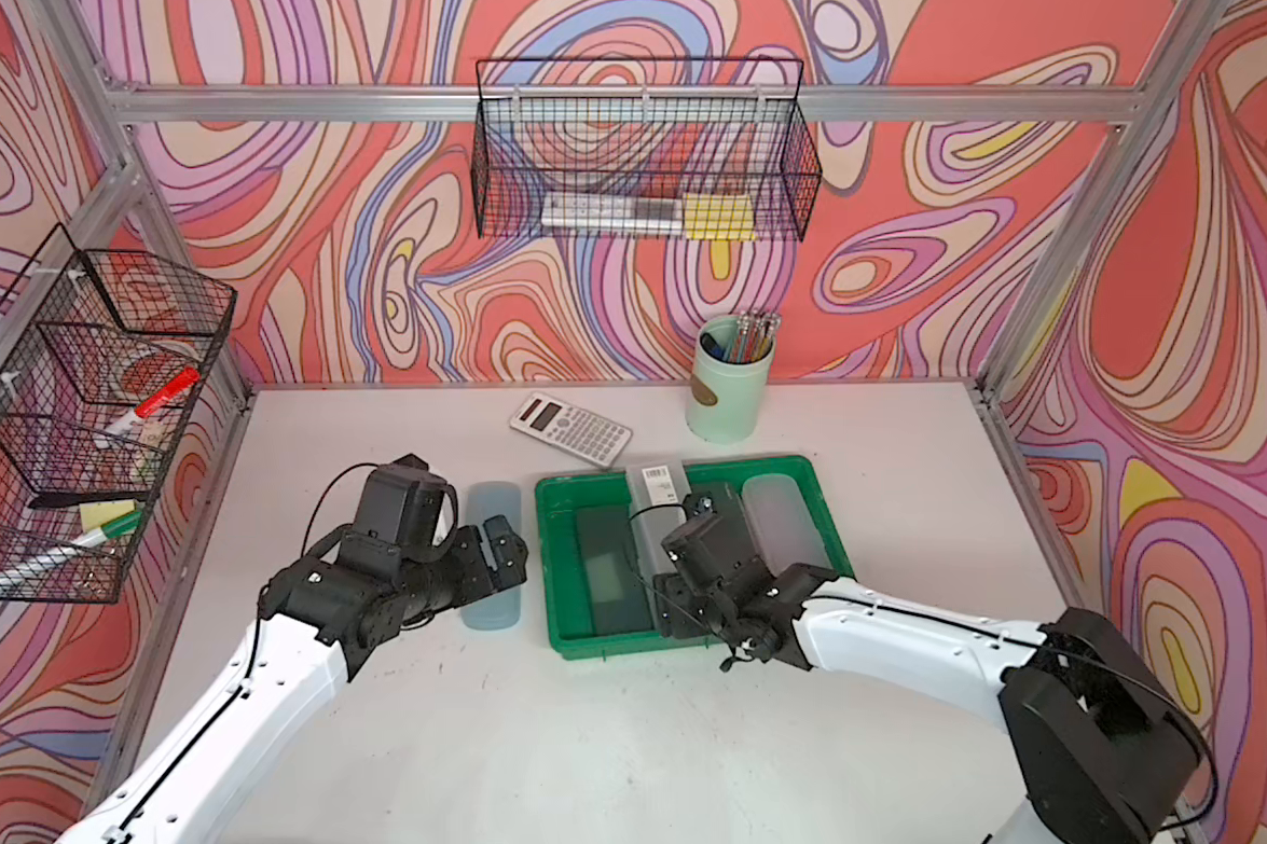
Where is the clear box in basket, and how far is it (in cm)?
(646, 212), 83.6 cm
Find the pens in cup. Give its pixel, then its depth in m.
(754, 332), 1.063 m
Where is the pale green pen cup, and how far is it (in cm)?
(726, 401), 109.3 cm
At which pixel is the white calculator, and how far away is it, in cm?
(593, 438), 115.0 cm
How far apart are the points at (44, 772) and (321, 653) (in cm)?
53.6
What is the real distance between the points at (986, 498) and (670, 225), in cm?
61.3
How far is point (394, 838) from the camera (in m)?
0.834
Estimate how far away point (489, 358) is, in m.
1.232
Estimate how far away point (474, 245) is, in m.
1.088
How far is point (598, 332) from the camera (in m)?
1.203
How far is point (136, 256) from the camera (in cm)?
83.1
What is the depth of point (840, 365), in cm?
125.6
